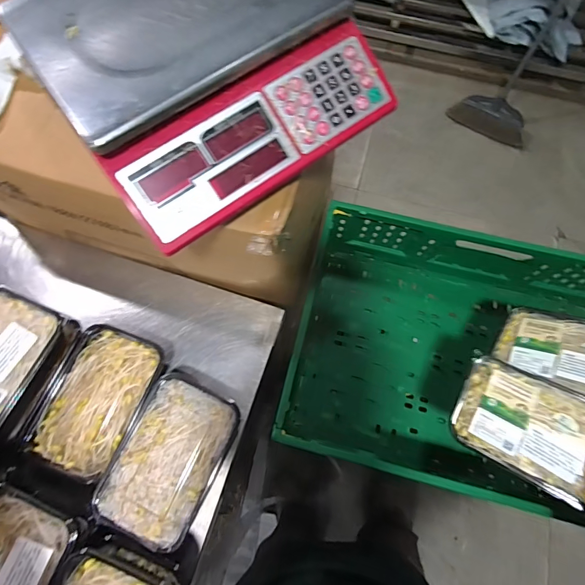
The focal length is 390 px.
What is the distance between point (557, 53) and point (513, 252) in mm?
1388

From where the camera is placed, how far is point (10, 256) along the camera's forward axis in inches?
26.11

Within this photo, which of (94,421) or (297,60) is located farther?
(94,421)

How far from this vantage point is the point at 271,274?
1.926 ft

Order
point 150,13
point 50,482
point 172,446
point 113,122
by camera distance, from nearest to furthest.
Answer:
1. point 113,122
2. point 150,13
3. point 172,446
4. point 50,482

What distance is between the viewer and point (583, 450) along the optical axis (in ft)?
1.60

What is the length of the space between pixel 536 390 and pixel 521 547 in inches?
41.37

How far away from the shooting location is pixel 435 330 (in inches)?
32.33

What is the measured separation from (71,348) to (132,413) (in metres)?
0.12

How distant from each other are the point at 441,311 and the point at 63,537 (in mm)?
708

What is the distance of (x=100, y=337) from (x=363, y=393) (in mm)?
490

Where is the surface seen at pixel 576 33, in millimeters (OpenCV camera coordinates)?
(1209, -1099, 1544)

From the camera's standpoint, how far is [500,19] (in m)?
1.48

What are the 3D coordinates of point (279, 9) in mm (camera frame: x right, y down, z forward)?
(-13, -281, 361)

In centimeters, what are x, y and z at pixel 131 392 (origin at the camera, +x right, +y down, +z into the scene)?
(-21.3, 12.9, 54.3)

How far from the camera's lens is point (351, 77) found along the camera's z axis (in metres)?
0.39

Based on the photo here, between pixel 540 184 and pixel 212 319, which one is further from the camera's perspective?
pixel 540 184

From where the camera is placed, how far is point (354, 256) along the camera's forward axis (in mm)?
857

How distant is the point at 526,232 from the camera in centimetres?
155.5

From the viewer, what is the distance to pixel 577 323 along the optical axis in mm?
569

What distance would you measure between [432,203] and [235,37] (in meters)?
1.47

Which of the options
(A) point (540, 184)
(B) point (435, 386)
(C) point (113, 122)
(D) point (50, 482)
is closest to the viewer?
(C) point (113, 122)

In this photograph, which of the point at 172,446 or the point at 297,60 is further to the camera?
the point at 172,446
